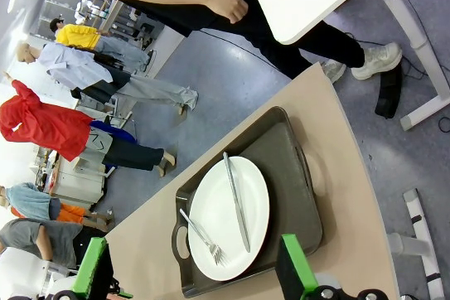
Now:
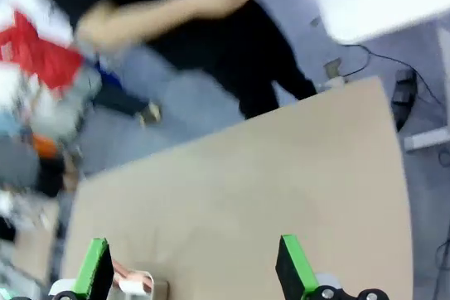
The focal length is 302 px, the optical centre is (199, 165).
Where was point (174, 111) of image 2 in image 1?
[186, 155]
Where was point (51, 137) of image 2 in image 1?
[80, 205]
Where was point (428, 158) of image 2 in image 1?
[429, 130]
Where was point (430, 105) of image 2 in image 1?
[418, 80]
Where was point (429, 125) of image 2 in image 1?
[423, 99]
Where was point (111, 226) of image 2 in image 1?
[131, 269]
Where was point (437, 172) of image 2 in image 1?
[442, 142]
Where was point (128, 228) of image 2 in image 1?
[144, 266]
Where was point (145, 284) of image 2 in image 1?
out of view
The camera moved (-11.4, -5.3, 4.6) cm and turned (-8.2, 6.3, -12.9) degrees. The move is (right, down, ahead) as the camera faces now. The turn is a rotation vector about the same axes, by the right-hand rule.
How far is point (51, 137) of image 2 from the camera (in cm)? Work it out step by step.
Same point in image 1: (80, 205)
Lens distortion: too large to triangulate
Depth ≈ 406.6 cm
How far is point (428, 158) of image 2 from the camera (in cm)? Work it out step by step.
Same point in image 1: (429, 130)
Lens distortion: too large to triangulate
Depth ≈ 104.7 cm
